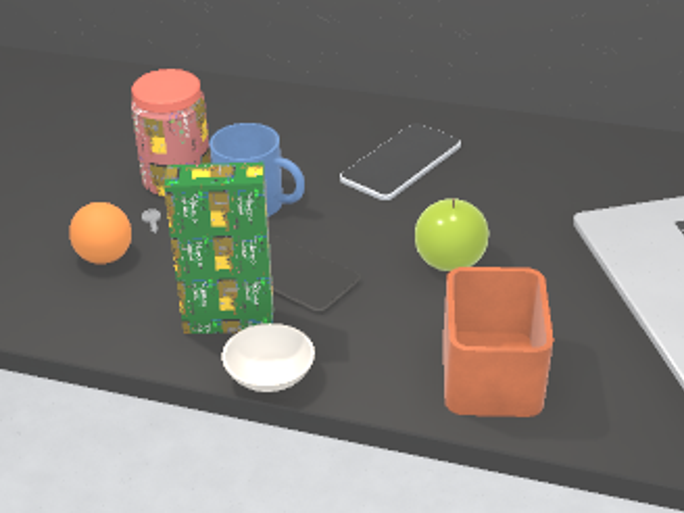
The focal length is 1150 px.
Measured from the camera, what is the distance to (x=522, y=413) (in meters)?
1.059

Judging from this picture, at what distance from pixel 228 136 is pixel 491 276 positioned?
382 mm

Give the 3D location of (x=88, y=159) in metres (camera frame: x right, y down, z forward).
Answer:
(-0.314, -0.120, 1.423)

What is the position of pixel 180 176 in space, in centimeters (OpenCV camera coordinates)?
(-14.9, -7.4, 106.3)

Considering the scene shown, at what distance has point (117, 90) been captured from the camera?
1559 mm

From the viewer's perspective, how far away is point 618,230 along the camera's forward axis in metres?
1.270

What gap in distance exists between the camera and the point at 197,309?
44.85 inches

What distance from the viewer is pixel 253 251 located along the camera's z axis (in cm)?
109.8

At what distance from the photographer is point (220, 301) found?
1.134 metres

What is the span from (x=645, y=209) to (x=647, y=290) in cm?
14.6

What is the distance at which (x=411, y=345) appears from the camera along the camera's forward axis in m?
1.142

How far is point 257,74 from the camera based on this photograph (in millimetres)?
1687

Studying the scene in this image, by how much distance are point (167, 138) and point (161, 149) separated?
0.016 meters
